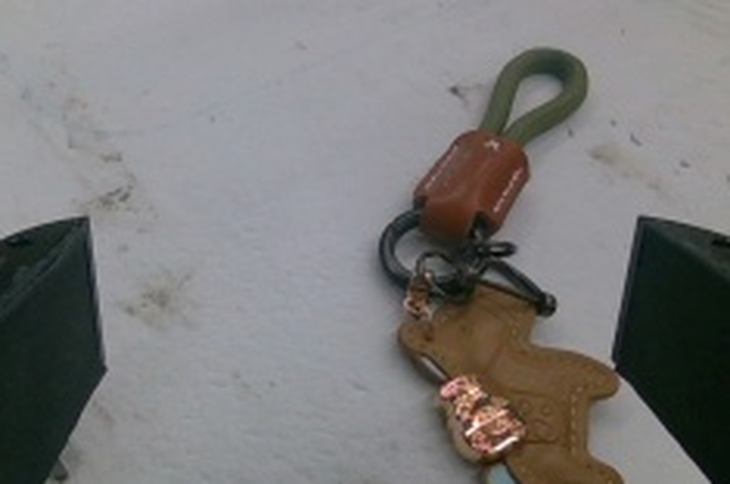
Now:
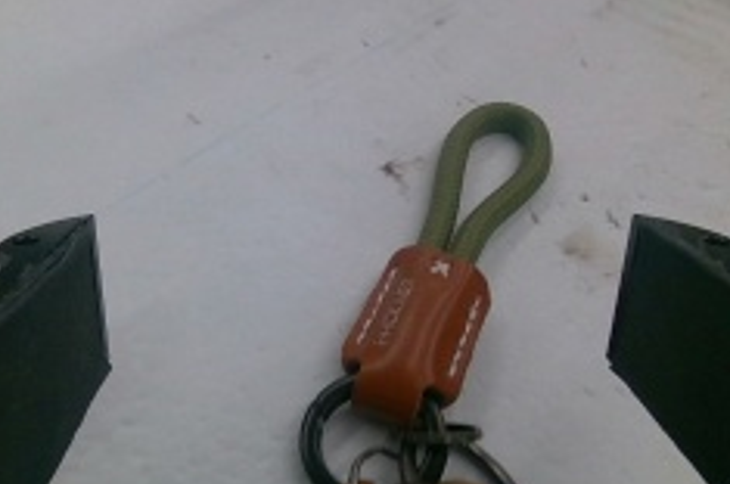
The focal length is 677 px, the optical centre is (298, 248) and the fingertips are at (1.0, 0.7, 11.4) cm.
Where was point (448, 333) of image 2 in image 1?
[495, 183]
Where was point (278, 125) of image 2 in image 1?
[367, 54]
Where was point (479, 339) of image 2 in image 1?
[520, 195]
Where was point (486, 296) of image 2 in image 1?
[526, 169]
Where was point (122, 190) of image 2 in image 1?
[245, 88]
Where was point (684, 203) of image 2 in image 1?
[696, 134]
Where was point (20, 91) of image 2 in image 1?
[165, 17]
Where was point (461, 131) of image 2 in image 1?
[515, 65]
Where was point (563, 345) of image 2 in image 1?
[586, 215]
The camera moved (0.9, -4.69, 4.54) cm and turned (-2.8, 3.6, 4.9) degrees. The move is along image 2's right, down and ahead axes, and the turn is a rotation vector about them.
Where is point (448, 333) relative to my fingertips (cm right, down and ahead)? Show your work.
In image 1: (495, 183)
Lens distortion: small
Corrected for the turn = (495, 183) rotated by (2.8, -3.6, -4.9) degrees = (443, 136)
Disparity in y = 136 - 333 = -197 px
Pixels from centre = 136 - 248 = -112 px
Depth = (focal length * move down - pixels from centre * move ahead) / disparity = (677 * (-4.69) - (-112) * 4.54) / (-197) = (-3175.13 - (-508.48)) / (-197) = -2666.65 / (-197) = 13.5 cm
Right of the camera = (x - centre x) * depth / focal length = (448 - 298) * 13.5 / 677 = 3.0 cm
Down from the camera = (y - centre y) * depth / focal length = (333 - 248) * 13.5 / 677 = 1.7 cm
Offset = (right, down, depth) - fingertips = (3.0, 1.7, 13.5) - (1.0, 0.7, 11.4) = (2.0, 1.0, 2.1) cm
Would closing now pinch that exact spot? no
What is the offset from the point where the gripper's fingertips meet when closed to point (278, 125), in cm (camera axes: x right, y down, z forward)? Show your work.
In image 1: (367, 54)
Lens distortion: small
Corrected for the turn = (367, 54) rotated by (2.8, -3.6, -4.9) degrees = (307, 15)
Disparity in y = 15 - 125 = -110 px
Pixels from centre = 15 - 248 = -233 px
Depth = (focal length * move down - pixels from centre * move ahead) / disparity = (677 * (-4.69) - (-233) * 4.54) / (-110) = (-3175.13 - (-1057.82)) / (-110) = -2117.31 / (-110) = 19.2 cm
Right of the camera = (x - centre x) * depth / focal length = (278 - 298) * 19.2 / 677 = -0.6 cm
Down from the camera = (y - centre y) * depth / focal length = (125 - 248) * 19.2 / 677 = -3.5 cm
Offset = (right, down, depth) - fingertips = (-0.6, -3.5, 19.2) - (1.0, 0.7, 11.4) = (-1.6, -4.2, 7.8) cm
Would closing now pinch that exact spot? no
